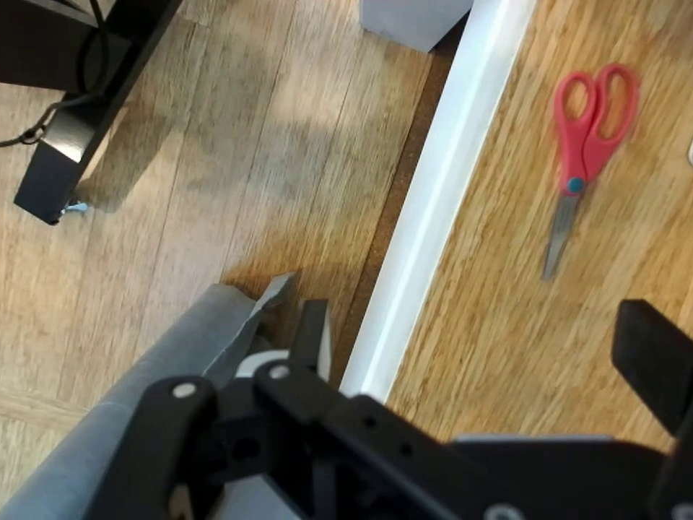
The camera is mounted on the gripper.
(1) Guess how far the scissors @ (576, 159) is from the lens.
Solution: Looking through the camera, the scissors @ (576, 159) are about 32.0 cm away.
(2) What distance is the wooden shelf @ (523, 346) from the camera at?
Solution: The camera's distance to the wooden shelf @ (523, 346) comes out to 36.3 cm.
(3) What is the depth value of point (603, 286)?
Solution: As far as I can tell, point (603, 286) is 34.9 cm from the camera.
